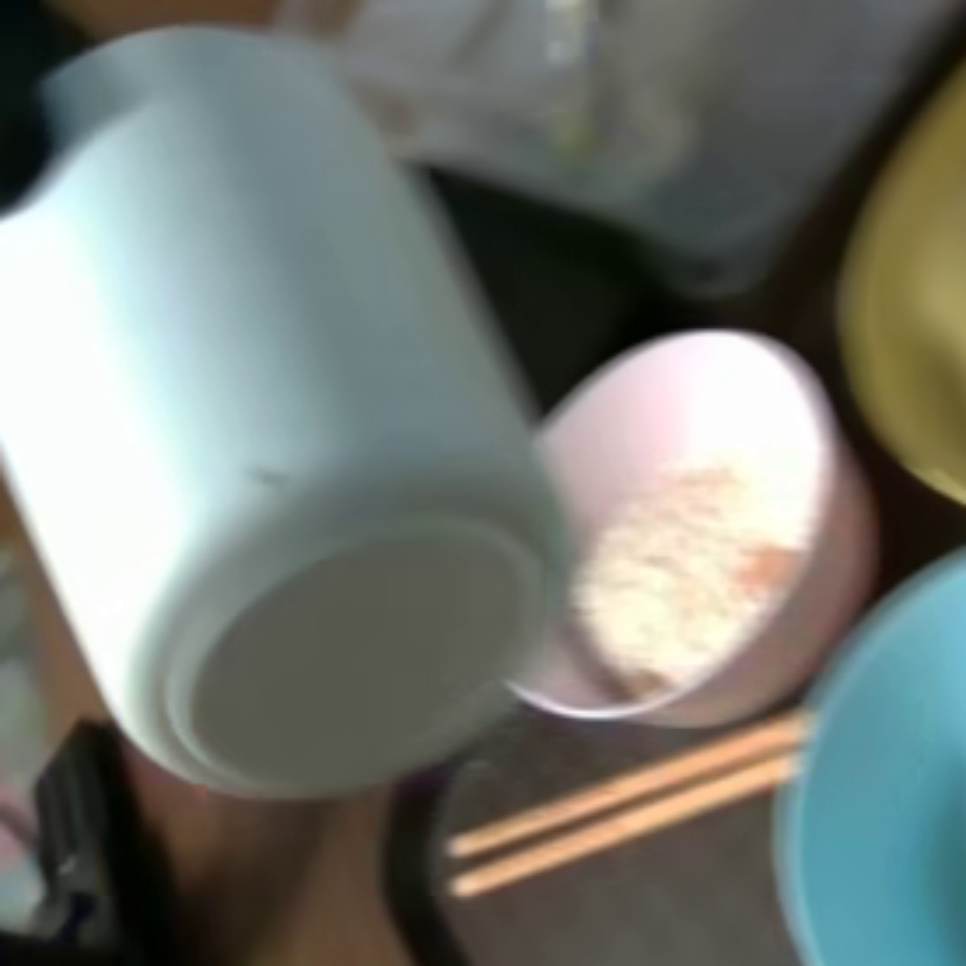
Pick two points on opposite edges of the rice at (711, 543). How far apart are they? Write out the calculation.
Actual span ~ 8.0 cm
Edges: (598, 657), (786, 469)
Span in pixels = sqrt((786 - 598)**2 + (657 - 469)**2) = 266 px
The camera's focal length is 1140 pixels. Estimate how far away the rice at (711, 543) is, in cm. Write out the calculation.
Distance from the camera = focal length * actual span / span in pixels = 1140 * 8.0 / 266 = 34.3 cm
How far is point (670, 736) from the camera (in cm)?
34.8
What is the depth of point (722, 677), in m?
0.286
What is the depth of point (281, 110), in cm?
14.7
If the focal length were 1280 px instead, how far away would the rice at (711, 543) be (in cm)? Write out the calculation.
Distance from the camera = focal length * actual span / span in pixels = 1280 * 8.0 / 266 = 38.5 cm
